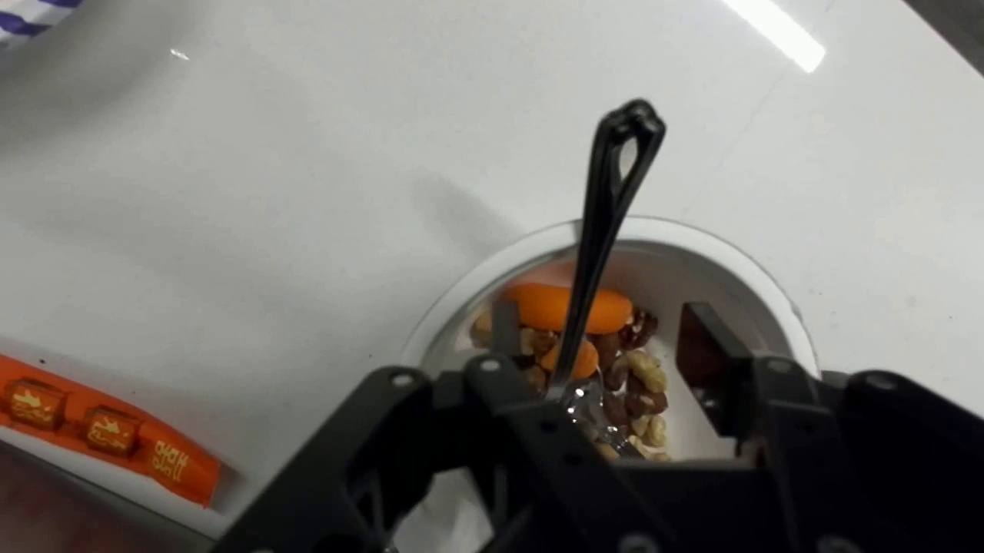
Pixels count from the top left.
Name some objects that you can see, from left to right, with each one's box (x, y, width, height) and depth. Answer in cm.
orange snack packet: [0, 356, 221, 151], 20.8 cm
white bowl: [401, 217, 418, 334], 20.6 cm
mixed nut: [470, 306, 200, 155], 24.5 cm
orange baby carrot: [504, 283, 129, 51], 21.4 cm
orange baby carrot: [541, 341, 58, 38], 22.8 cm
black plastic spoon: [546, 99, 121, 301], 16.7 cm

